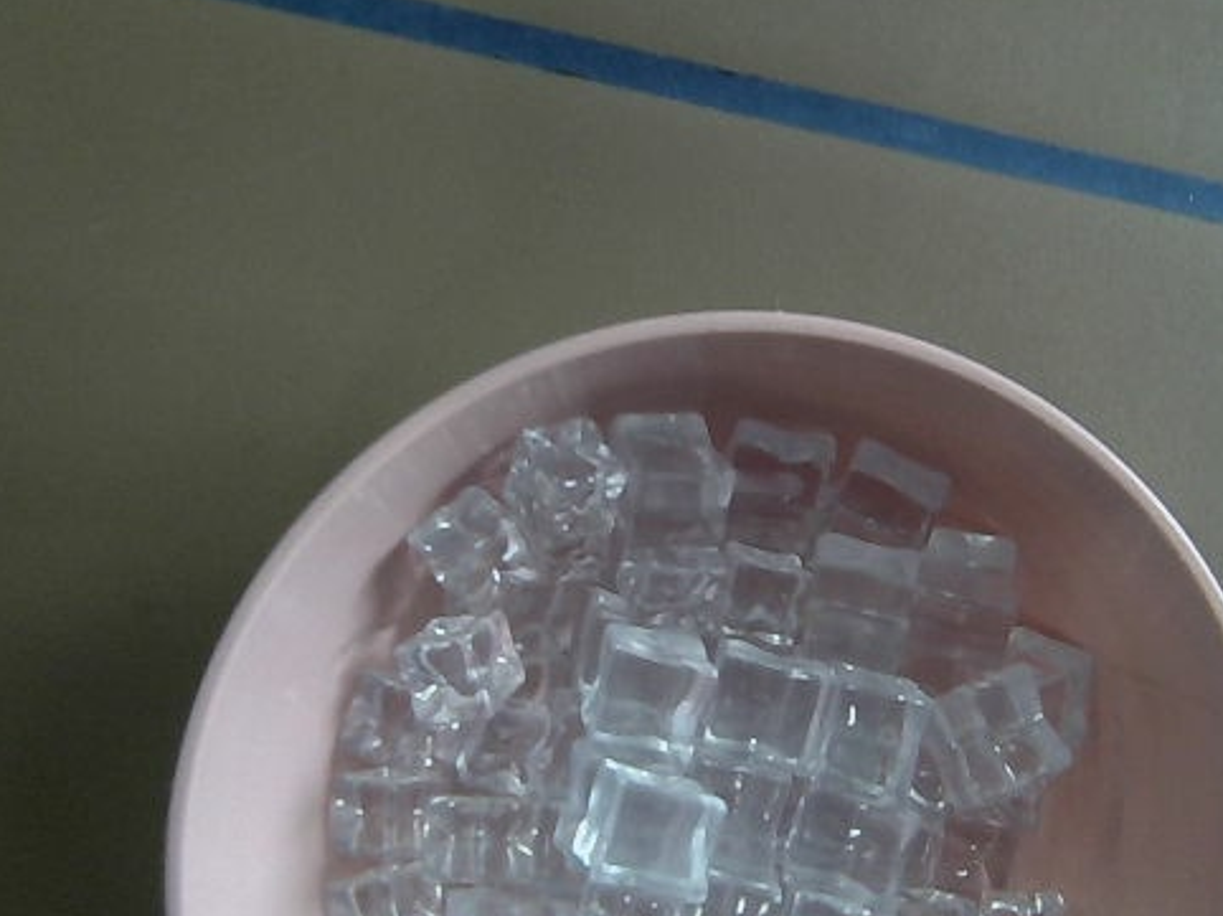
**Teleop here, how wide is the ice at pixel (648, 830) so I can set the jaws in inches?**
1.1

